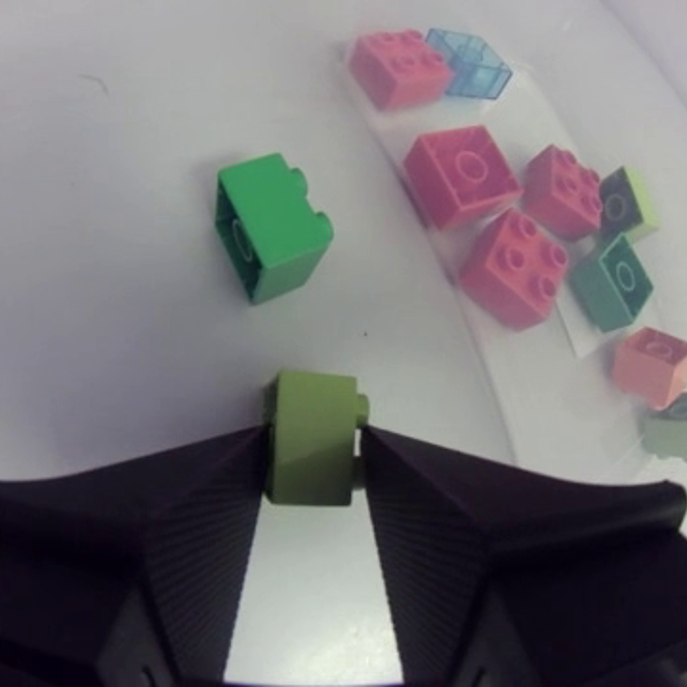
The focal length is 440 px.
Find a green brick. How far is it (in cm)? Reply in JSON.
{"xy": [275, 228], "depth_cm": 10.8}
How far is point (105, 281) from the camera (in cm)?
12.4
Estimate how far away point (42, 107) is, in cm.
13.3
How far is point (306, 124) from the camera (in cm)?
15.8
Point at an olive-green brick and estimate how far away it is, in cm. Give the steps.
Location: (308, 437)
Endpoints: (315, 505), (318, 373)
Span in the image = √((318 - 315)² + (505 - 373)²) = 132 px
Physical span ≈ 3.1 cm
Distance = focal length × physical span / span in the image = 440 × 3.1 / 132 = 10.3 cm
